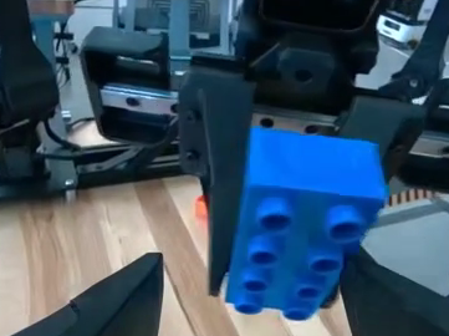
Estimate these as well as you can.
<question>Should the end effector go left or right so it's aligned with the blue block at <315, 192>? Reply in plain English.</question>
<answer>From the hand's current position, the blue block at <315, 192> is to the right.</answer>
